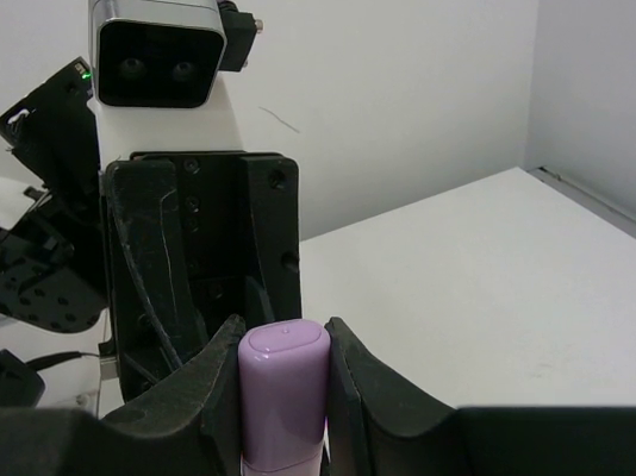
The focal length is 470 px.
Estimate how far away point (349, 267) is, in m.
0.658
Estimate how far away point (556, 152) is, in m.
0.788
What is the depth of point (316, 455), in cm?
12.3
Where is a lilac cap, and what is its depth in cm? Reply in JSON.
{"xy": [281, 355], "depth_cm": 11.0}
